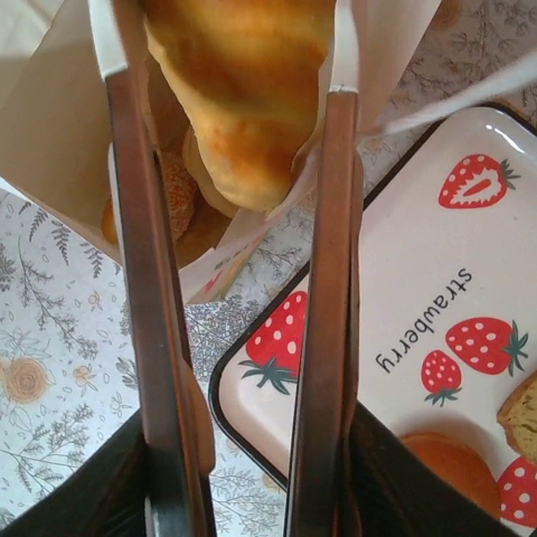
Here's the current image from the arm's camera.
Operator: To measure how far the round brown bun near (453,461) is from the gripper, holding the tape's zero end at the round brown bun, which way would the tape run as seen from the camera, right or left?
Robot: left
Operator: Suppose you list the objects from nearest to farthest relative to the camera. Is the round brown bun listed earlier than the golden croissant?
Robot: no
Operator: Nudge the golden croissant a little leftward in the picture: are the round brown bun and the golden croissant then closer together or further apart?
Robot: further apart
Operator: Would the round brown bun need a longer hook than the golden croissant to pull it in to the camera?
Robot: yes
